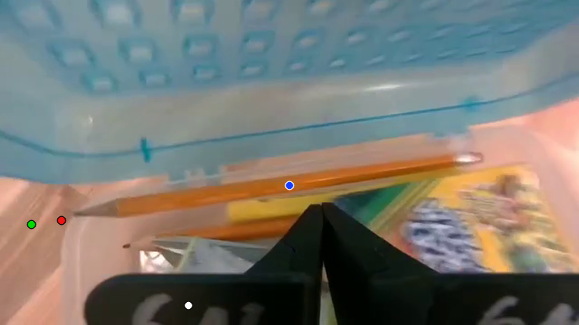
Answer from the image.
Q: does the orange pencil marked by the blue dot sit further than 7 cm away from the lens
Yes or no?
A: yes
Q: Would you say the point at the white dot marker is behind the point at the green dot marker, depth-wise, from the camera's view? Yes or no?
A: no
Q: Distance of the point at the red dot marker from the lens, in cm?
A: 13.4 cm
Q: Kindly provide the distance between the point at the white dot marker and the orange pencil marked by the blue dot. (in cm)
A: 11.9 cm
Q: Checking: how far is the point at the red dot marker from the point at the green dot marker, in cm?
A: 1.1 cm
